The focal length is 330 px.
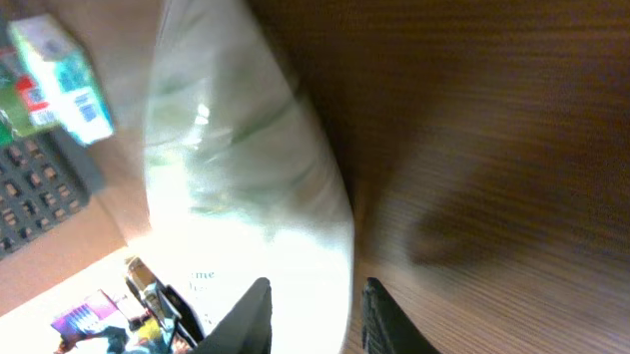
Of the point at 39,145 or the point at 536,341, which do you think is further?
the point at 39,145

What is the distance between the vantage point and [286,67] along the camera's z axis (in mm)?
96

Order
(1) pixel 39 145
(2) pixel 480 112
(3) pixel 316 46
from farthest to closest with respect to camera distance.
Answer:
(1) pixel 39 145 → (3) pixel 316 46 → (2) pixel 480 112

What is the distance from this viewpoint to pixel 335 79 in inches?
3.29

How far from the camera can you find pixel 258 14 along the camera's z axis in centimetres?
9.4

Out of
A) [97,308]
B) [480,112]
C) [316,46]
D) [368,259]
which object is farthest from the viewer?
[97,308]

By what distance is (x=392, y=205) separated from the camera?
0.090m

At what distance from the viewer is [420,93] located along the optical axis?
69 mm

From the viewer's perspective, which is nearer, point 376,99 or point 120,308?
point 376,99

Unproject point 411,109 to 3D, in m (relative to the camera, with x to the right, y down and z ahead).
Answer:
(0.022, -0.015, 0.072)

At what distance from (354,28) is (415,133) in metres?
0.027

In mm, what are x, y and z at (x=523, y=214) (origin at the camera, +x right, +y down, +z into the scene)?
(42, 8, 65)

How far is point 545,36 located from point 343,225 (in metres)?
0.077

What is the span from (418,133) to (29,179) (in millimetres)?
559

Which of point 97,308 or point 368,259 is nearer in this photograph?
point 368,259

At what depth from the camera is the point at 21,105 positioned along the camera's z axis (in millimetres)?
243

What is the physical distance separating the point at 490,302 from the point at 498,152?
4.2cm

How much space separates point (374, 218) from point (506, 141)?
0.152 feet

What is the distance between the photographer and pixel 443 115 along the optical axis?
67 mm

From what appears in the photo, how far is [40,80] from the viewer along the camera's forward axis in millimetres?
226

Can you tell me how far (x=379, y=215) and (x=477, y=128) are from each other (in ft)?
0.135

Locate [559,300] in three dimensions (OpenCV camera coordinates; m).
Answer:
(0.052, 0.026, 0.068)

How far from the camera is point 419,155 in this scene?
7.6 cm
